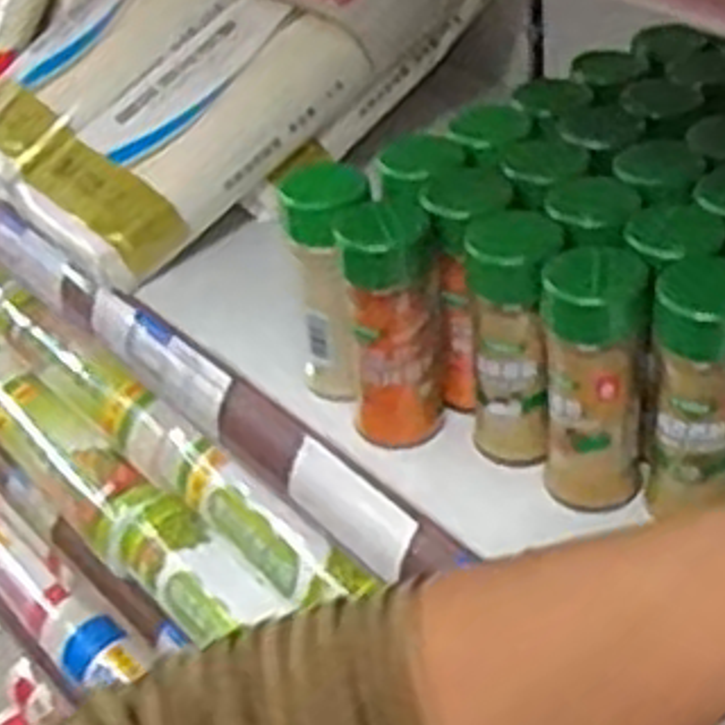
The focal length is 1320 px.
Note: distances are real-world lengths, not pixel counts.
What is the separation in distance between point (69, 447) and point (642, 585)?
2.371ft

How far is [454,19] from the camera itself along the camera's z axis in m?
0.800

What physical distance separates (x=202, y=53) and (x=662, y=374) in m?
0.393

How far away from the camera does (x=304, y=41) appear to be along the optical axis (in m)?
0.750

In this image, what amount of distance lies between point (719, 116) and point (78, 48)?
0.418 meters

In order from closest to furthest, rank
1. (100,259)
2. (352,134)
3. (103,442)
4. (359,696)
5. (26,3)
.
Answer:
(359,696) < (100,259) < (352,134) < (26,3) < (103,442)

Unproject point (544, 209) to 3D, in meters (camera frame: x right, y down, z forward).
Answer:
(0.076, -0.064, 0.547)

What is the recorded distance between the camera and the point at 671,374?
500 mm

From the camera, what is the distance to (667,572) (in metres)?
0.336

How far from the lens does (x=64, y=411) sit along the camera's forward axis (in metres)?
1.009

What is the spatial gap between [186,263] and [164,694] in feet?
1.311

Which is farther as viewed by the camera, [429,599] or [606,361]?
[606,361]

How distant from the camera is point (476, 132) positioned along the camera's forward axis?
2.010 ft

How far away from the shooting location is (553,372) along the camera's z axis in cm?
52.3

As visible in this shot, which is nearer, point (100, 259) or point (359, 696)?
point (359, 696)

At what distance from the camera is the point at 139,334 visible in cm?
70.4

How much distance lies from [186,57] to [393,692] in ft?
1.706

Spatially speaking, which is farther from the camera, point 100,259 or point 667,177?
point 100,259

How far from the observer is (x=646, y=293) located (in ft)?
1.607

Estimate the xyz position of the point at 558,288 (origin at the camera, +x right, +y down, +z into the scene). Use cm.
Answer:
(7.6, -2.9, 50.4)

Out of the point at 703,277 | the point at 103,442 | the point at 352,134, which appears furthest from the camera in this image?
the point at 103,442

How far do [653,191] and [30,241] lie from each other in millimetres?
396

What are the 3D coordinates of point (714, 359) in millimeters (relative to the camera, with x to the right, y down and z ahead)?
(131, -1, 487)
